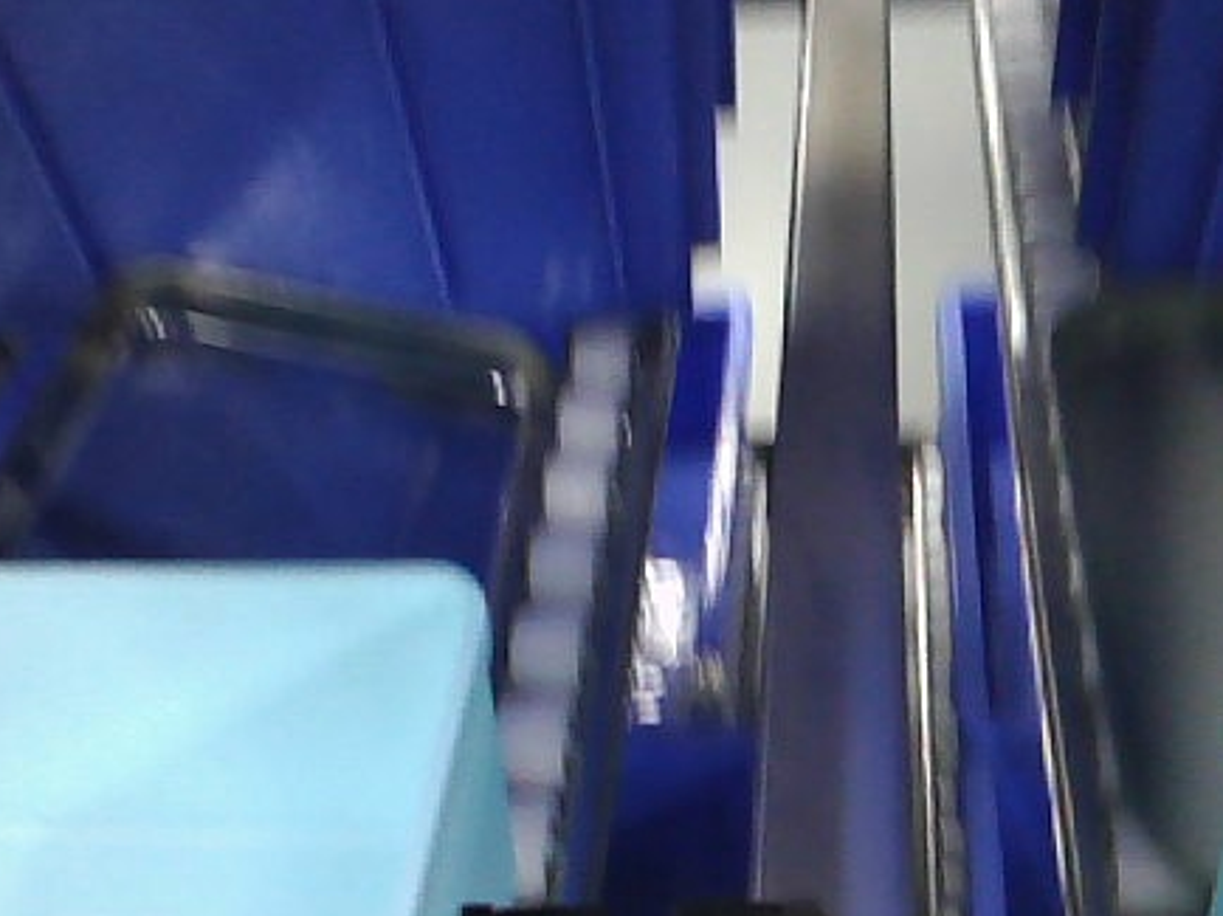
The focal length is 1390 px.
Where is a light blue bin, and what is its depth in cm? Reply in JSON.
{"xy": [108, 852], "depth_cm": 37.0}
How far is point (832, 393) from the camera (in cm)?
48.6
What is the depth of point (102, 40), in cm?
45.0
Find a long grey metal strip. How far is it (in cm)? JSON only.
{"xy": [835, 810], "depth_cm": 36.2}
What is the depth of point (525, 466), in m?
0.486
